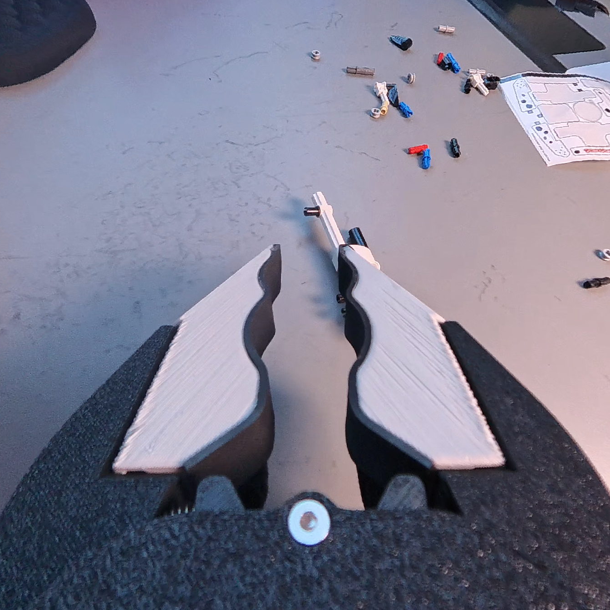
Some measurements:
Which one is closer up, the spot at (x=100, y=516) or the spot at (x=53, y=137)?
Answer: The spot at (x=100, y=516) is nearer.
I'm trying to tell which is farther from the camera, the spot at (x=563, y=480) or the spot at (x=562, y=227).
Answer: Probably the spot at (x=562, y=227).
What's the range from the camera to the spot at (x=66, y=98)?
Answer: 9.6 in.
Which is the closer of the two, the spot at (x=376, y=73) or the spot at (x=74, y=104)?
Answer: The spot at (x=74, y=104) is closer.
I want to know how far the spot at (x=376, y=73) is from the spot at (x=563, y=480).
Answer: roughly 13.0 in
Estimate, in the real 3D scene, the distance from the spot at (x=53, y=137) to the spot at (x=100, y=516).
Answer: ~9.9 in
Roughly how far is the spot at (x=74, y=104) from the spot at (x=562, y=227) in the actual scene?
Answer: Looks like 13.4 in.
